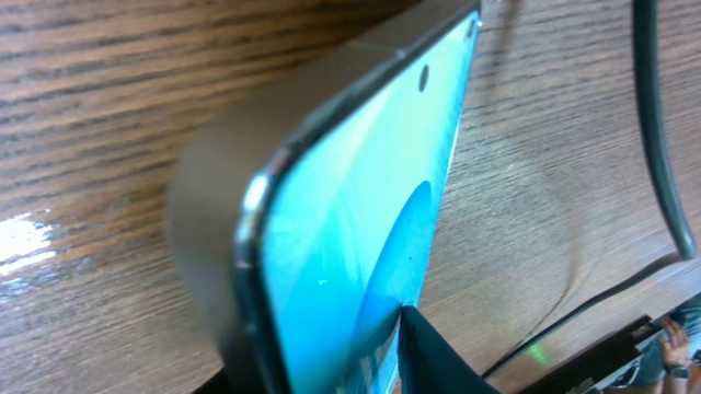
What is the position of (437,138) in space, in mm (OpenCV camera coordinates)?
(19, -13, 80)

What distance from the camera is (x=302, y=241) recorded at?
6.3 centimetres

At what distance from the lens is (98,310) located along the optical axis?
81 millimetres

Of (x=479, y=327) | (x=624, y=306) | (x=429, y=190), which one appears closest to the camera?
(x=429, y=190)

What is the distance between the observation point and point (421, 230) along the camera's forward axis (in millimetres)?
94

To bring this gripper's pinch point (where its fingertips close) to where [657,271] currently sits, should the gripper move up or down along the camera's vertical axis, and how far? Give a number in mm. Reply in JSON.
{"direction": "down", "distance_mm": 31}

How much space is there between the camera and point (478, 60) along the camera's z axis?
8.6 cm

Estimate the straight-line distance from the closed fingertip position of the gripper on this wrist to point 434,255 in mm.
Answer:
47

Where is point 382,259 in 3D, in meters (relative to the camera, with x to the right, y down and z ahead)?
(0.007, 0.014, 0.082)

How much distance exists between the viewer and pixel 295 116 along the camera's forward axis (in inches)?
2.45

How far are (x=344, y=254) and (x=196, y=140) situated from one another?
3.6 centimetres

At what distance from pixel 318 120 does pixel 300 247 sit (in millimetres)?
22

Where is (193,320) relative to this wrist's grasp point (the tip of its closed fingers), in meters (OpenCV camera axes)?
(-0.042, 0.000, 0.001)

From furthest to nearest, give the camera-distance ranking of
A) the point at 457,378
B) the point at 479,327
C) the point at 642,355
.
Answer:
1. the point at 642,355
2. the point at 479,327
3. the point at 457,378

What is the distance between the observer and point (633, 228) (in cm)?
20.7

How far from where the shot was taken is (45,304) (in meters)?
0.074

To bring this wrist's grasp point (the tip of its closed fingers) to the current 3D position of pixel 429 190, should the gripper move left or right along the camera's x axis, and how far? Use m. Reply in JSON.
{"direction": "right", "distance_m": 0.021}

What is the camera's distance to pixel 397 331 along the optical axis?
109 millimetres

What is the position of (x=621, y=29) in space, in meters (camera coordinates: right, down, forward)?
(0.078, -0.049, 0.101)

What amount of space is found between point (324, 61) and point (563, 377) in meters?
0.444

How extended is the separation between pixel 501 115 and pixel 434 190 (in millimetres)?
31

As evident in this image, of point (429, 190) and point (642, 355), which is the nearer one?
point (429, 190)

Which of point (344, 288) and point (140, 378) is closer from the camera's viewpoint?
point (344, 288)

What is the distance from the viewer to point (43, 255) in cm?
6.8

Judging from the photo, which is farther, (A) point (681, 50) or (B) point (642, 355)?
(B) point (642, 355)

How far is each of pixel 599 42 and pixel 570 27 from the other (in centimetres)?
1.6

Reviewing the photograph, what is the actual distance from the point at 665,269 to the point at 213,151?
39.8cm
